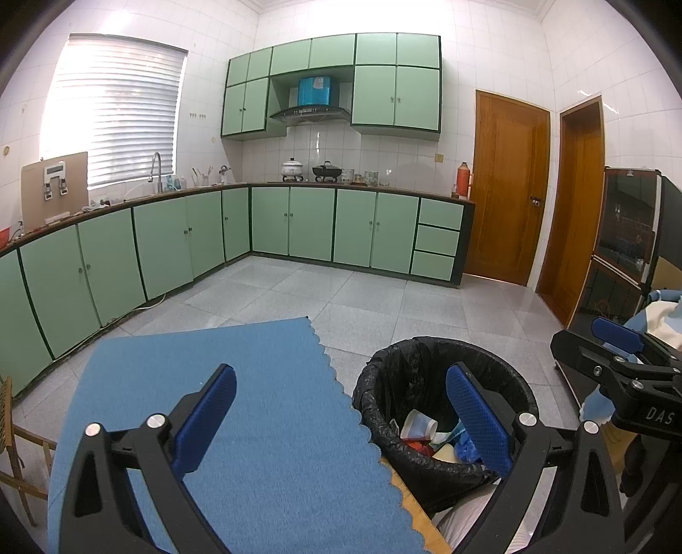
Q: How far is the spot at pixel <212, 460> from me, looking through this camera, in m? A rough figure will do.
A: Roughly 0.3 m.
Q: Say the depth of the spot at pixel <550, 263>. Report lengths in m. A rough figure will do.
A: Roughly 2.0 m.
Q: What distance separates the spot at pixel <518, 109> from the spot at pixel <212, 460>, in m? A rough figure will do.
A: Roughly 3.2 m.
